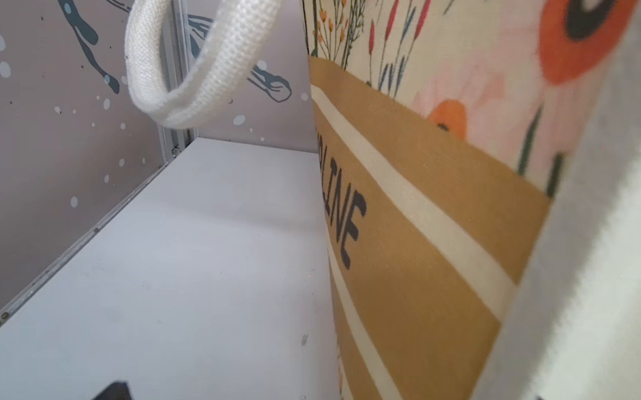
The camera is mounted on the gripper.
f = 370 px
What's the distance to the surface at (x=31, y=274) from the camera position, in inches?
13.4

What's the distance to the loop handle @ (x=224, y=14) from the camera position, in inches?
3.7

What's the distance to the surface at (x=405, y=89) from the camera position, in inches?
3.8

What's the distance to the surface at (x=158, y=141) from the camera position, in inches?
20.0

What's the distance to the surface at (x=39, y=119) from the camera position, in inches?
12.8

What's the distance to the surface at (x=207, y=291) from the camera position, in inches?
11.2

